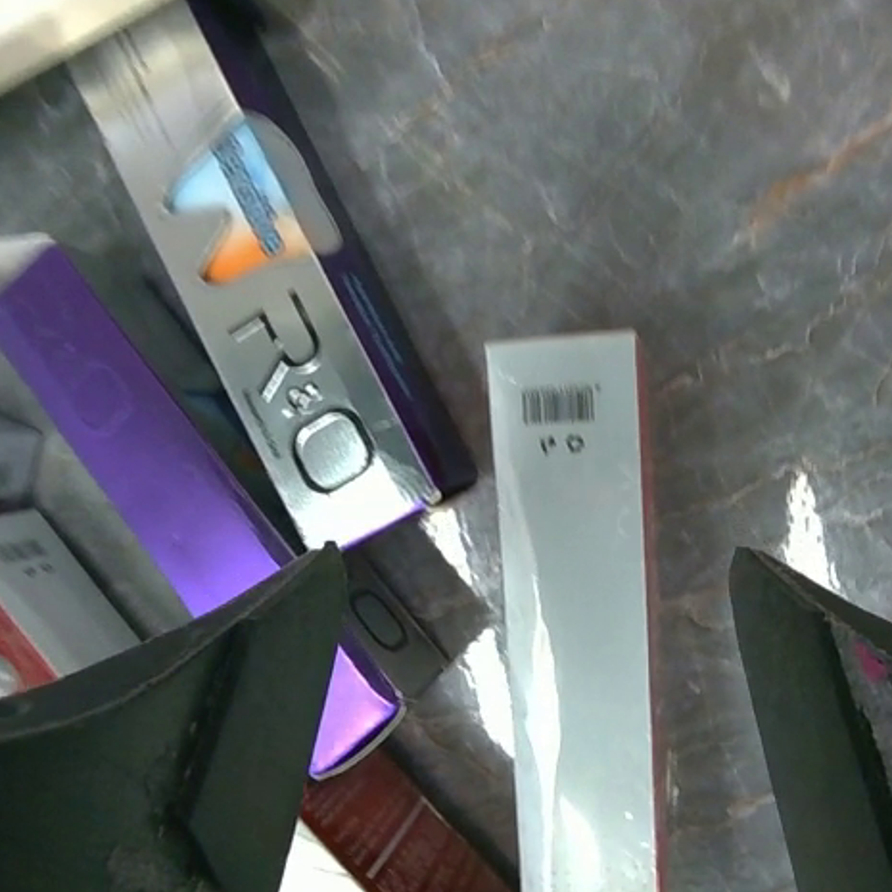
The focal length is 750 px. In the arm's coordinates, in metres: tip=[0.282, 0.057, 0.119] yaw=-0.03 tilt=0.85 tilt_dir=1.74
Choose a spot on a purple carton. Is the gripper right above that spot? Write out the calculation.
Purple carton: at (200, 526)
Going straight down, the gripper lands at: (578, 533)
Gap right in the image ≈ -0.118 m
Gap up in the image ≈ -0.002 m
Image right, in the arm's axes = (cos(yaw), sin(yaw)) = (cos(-0.03), sin(-0.03)) = (1.000, -0.030)
Image up, in the arm's axes = (-sin(yaw), cos(yaw)) = (0.030, 1.000)
Move = gap right · image right + gap up · image up = -0.118 · (1.000, -0.030) + (-0.002) · (0.030, 1.000) = (-0.118, 0.002) m
Goal = tip + move = (0.282, 0.057) + (-0.118, 0.002) = (0.164, 0.059) m
Length of the move = √((-0.118)² + 0.002²) = 0.118 m
Lined up (within 0.02 m)? 0.118 ≥ 0.02, so no
